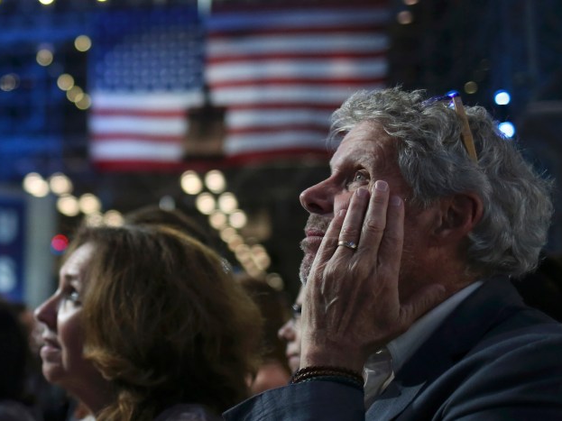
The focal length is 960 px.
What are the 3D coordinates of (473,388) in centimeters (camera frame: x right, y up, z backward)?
(40, -37, -200)

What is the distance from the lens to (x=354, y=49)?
437 inches

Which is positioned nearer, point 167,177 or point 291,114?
point 291,114

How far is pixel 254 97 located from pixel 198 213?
35.7 ft

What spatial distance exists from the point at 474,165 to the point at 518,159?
0.18 m

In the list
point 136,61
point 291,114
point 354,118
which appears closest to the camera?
point 354,118

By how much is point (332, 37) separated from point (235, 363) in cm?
849

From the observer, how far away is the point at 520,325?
2172 mm

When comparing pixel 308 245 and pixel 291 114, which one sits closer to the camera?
pixel 308 245

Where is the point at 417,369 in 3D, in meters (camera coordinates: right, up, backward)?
(0.31, -0.36, -2.19)

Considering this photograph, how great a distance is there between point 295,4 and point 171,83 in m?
2.80

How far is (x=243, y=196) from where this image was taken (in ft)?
64.0

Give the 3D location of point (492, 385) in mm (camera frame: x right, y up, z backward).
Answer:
(440, -363, -1986)

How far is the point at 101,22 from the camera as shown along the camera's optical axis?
1459 centimetres

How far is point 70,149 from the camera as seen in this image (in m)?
20.9

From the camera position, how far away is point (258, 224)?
25.5 m

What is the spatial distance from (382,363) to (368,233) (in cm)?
39

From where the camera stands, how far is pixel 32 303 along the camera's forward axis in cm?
1625

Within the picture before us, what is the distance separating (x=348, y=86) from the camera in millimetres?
11218

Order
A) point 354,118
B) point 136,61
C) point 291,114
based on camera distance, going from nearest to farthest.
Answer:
point 354,118
point 291,114
point 136,61

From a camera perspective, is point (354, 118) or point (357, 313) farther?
point (354, 118)

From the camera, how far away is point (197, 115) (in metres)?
15.7

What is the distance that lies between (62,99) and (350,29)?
14.2 meters
